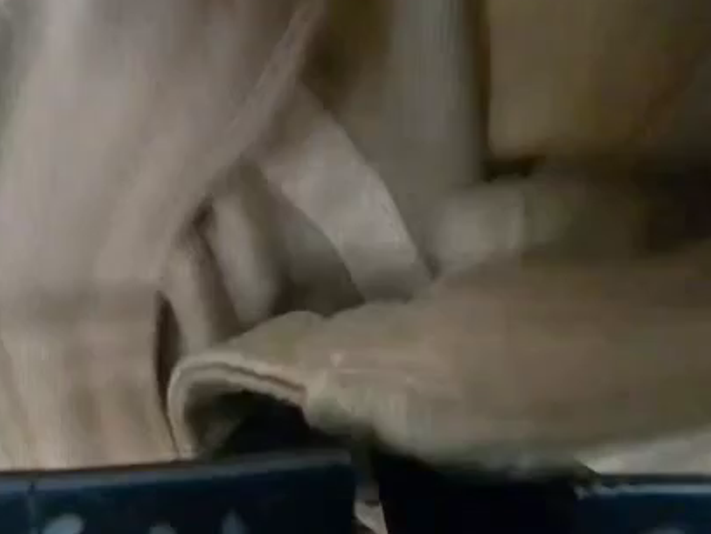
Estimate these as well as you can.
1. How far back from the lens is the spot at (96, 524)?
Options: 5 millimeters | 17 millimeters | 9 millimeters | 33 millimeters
33 millimeters
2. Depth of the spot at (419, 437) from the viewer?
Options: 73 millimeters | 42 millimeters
73 millimeters
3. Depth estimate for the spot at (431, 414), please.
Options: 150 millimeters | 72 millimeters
72 millimeters
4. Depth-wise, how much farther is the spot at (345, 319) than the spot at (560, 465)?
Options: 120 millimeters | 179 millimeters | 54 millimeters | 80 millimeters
54 millimeters
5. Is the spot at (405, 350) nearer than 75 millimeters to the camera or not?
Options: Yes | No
No
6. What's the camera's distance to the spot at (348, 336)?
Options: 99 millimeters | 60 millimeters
99 millimeters
